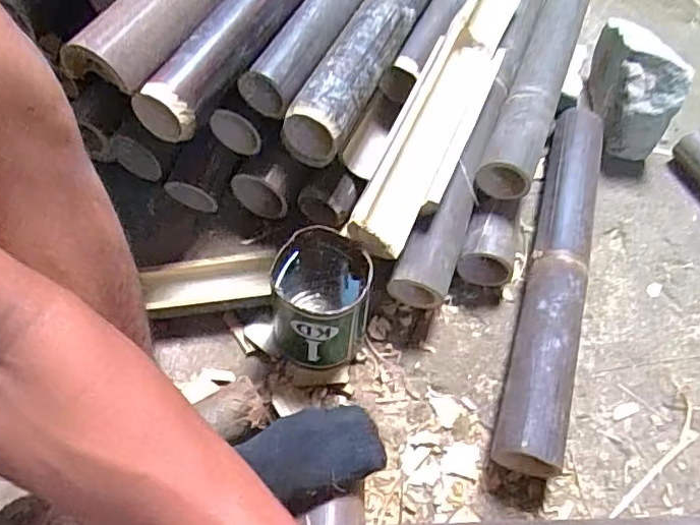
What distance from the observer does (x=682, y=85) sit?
0.674 meters

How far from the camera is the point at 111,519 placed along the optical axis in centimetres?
28.6

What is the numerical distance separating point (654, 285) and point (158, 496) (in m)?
0.609

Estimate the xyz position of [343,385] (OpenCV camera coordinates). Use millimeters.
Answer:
(-7, 132, 608)

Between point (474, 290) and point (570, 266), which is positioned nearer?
point (570, 266)

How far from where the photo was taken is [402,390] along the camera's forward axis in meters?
0.608

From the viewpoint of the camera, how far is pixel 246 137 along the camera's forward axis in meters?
0.670

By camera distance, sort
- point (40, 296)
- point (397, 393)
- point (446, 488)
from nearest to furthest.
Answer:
point (40, 296)
point (446, 488)
point (397, 393)

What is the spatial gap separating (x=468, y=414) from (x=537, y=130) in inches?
12.99

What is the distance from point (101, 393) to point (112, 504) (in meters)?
0.056

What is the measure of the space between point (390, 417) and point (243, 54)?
40.0 centimetres

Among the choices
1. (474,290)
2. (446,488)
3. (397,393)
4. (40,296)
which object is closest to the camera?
(40,296)

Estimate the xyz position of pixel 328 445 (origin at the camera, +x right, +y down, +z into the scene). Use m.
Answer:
(-0.018, 0.156, 0.485)

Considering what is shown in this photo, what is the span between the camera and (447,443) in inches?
22.53

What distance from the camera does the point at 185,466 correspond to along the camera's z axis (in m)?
0.292

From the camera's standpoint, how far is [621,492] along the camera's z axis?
0.543 metres

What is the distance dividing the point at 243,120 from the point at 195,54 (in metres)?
0.131

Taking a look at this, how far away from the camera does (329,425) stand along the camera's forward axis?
0.498 metres

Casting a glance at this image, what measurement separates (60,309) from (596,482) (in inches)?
19.96

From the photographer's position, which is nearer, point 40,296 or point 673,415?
point 40,296

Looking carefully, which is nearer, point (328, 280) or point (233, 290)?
point (328, 280)

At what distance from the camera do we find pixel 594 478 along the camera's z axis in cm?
55.1

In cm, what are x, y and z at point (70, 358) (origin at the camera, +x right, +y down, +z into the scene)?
(-13.2, 4.6, 27.4)
